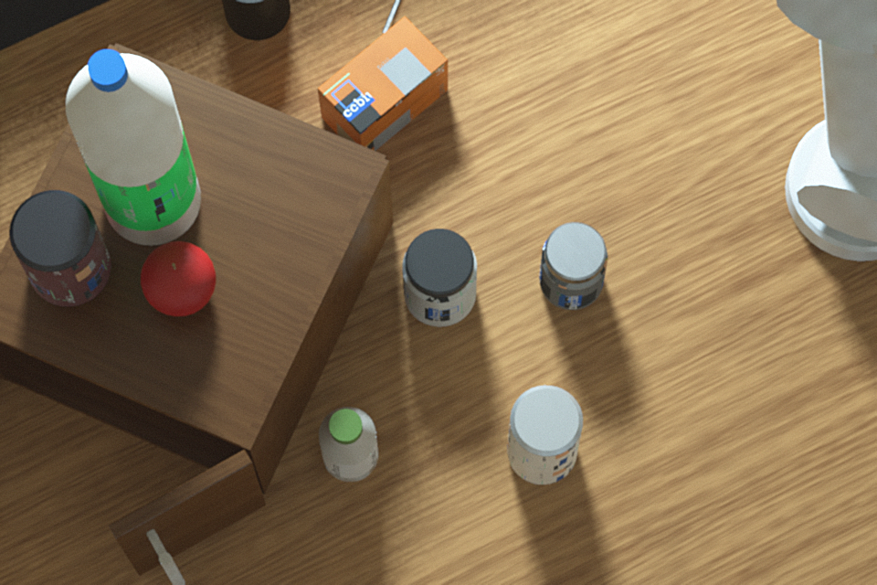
- hey which is further back, the bottle at pixel (134, 147) or point (588, 233)
- Point (588, 233)
- Next: depth of point (217, 5) minus depth of the can at pixel (60, 248).
- 0.38 meters
- Report the point-to-point distance between the can at pixel (60, 248) and the jar at pixel (573, 266).
- 0.49 meters
- Checking: how far is the jar at pixel (573, 266) from my camera right now?
- 2.31 meters
- Is the box at pixel (385, 87) in excess of 5.6 meters from the lens?
- No
- Distance from the bottle at pixel (134, 147) to the box at pixel (385, 87)?
- 0.43 meters
- I want to know how far point (521, 425) is from the camera.
- 2.23 meters
